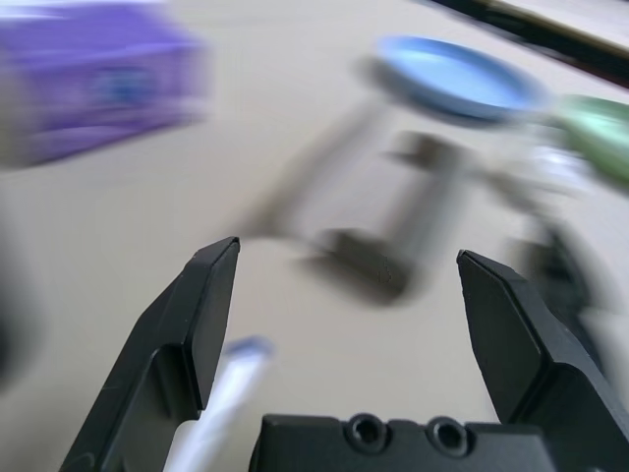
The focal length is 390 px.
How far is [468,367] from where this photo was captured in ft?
0.649

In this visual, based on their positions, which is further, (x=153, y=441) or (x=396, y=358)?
(x=396, y=358)

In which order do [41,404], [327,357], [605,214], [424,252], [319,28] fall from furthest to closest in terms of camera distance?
[319,28] → [605,214] → [424,252] → [327,357] → [41,404]

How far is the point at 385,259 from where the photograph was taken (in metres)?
0.212

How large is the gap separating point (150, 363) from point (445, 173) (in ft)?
0.815

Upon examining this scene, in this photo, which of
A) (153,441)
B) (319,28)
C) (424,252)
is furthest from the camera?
(319,28)

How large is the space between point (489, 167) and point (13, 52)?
35.8 cm

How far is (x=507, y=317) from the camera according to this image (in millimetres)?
93

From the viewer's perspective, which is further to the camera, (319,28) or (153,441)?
(319,28)

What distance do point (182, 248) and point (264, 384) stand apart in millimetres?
92

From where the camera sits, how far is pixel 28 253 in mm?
195

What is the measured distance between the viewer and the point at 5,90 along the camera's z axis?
0.246 meters

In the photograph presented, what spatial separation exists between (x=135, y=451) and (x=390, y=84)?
1.491ft

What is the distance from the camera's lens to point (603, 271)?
0.910ft

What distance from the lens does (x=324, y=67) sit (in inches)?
17.47

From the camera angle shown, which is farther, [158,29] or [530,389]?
[158,29]

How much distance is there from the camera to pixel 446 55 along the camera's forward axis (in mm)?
518

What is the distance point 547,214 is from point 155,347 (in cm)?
33.2

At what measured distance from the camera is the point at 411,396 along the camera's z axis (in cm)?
18.0

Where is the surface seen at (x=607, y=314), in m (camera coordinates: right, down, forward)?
(0.190, 0.049, 0.247)

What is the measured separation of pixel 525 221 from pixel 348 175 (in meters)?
0.145

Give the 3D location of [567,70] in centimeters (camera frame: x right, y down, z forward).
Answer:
(41.6, -27.7, 62.7)

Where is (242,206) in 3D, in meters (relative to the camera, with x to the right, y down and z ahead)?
(-0.047, -0.021, 0.250)
